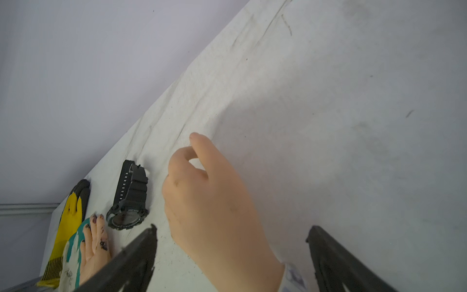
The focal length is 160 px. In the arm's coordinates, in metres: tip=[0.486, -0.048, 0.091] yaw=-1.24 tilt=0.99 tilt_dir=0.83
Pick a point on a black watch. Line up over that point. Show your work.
Black watch: at (127, 213)
Going straight down, the gripper lands at: (247, 232)
Error right in the picture ≈ -0.222 m
Error up in the picture ≈ 0.007 m
Picture right, in the arm's axes = (cos(yaw), sin(yaw)) = (cos(-1.24), sin(-1.24)) = (0.325, -0.946)
Picture up, in the arm's axes = (-sin(yaw), cos(yaw)) = (0.946, 0.325)
Move = error right × picture right + error up × picture up = -0.222 × (0.325, -0.946) + 0.007 × (0.946, 0.325) = (-0.066, 0.212) m
New position = tip + move = (0.486, -0.048) + (-0.066, 0.212) = (0.420, 0.164) m
Length of the move = √((-0.066)² + 0.212²) = 0.222 m
Lined up already (within 0.02 m)? 0.222 ≥ 0.02, so no
